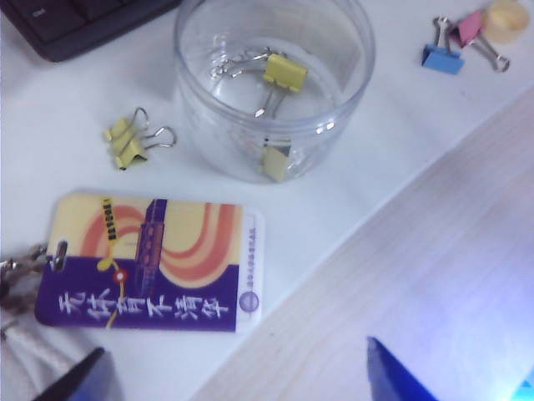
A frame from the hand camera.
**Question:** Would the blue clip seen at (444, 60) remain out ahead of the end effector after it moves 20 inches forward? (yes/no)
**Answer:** no

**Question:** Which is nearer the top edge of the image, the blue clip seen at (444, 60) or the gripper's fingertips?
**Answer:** The blue clip seen at (444, 60) is closer to the top edge than the gripper's fingertips.

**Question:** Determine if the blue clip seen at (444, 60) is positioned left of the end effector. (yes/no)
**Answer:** no

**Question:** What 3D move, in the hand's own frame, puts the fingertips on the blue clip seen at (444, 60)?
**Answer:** In the end effector's own frame, reaching the blue clip seen at (444, 60) takes a move of 5.0 inches right, 1.4 inches up and 8.6 inches forward.

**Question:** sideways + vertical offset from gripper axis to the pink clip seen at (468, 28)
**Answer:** 5.8 inches right and 2.2 inches up should do it.

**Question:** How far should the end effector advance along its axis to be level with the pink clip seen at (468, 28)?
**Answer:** Still 9.4 inches.

